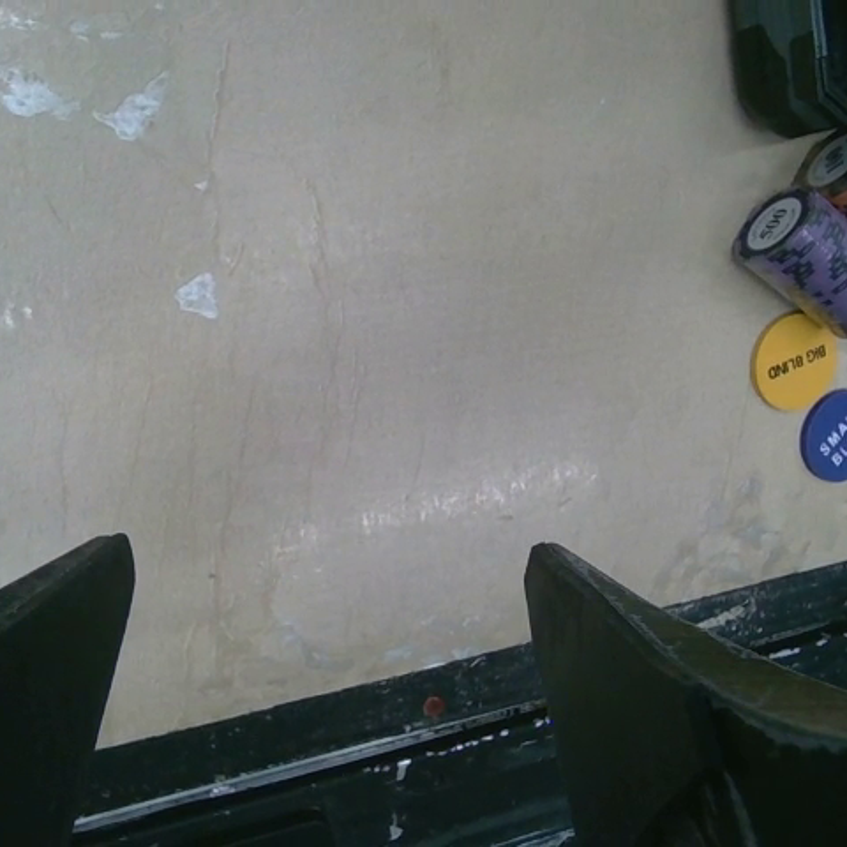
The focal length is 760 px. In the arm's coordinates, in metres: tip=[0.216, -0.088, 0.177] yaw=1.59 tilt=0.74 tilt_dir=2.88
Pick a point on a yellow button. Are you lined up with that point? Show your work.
Yellow button: at (793, 360)
Spot straight below the gripper: (242, 433)
Gap right in the image ~ 0.268 m
Gap up in the image ~ 0.028 m
Image right, in the arm's axes = (cos(yaw), sin(yaw)) = (cos(1.59), sin(1.59)) = (-0.019, 1.000)
Image up, in the arm's axes = (-sin(yaw), cos(yaw)) = (-1.000, -0.019)
Move = gap right * image right + gap up * image up = 0.268 * (-0.019, 1.000) + 0.028 * (-1.000, -0.019) = (-0.033, 0.267) m
New position = tip + move = (0.216, -0.088) + (-0.033, 0.267) = (0.183, 0.179) m
Distance to move = sqrt((-0.033)**2 + 0.267**2) = 0.269 m
Lined up (within 0.02 m)? 0.269 >= 0.02, so no
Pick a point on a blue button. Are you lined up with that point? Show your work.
Blue button: at (839, 436)
Spot straight below the gripper: (242, 433)
Gap right in the image ~ 0.301 m
Gap up in the image ~ -0.011 m
Image right, in the arm's axes = (cos(yaw), sin(yaw)) = (cos(1.59), sin(1.59)) = (-0.019, 1.000)
Image up, in the arm's axes = (-sin(yaw), cos(yaw)) = (-1.000, -0.019)
Move = gap right * image right + gap up * image up = 0.301 * (-0.019, 1.000) + (-0.011) * (-1.000, -0.019) = (0.005, 0.301) m
New position = tip + move = (0.216, -0.088) + (0.005, 0.301) = (0.221, 0.213) m
Distance to move = sqrt(0.005**2 + 0.301**2) = 0.301 m
Lined up (within 0.02 m)? 0.301 >= 0.02, so no
